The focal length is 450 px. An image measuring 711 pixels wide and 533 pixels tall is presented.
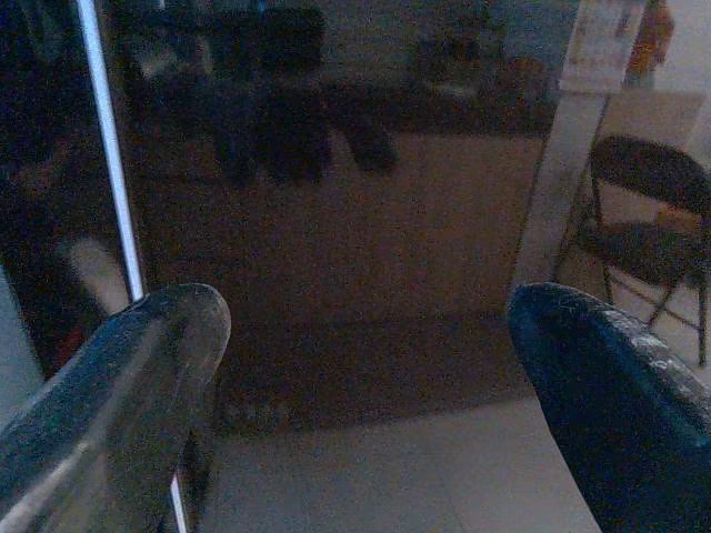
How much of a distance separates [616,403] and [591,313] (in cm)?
1.6

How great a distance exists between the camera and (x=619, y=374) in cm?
6.6

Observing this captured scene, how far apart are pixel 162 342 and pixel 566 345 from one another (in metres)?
0.07

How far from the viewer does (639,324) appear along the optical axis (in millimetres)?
72

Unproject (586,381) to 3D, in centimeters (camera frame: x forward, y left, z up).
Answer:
(7.2, -3.7, -1.9)

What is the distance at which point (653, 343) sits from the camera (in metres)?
0.07

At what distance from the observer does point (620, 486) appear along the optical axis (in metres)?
0.07

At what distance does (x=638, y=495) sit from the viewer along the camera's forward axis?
62 mm

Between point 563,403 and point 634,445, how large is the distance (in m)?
0.02

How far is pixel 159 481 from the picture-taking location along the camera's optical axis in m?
0.07

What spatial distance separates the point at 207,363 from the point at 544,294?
0.223ft

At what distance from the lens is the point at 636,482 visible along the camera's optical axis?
0.204ft

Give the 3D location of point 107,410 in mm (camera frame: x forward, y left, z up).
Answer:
(58, 32, -19)

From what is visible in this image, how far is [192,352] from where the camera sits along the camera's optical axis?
0.08 metres

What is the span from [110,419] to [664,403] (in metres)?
0.07

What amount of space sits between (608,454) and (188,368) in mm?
68

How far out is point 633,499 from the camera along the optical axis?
0.206ft

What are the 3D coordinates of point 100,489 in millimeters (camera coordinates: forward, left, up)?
(55, 32, -28)
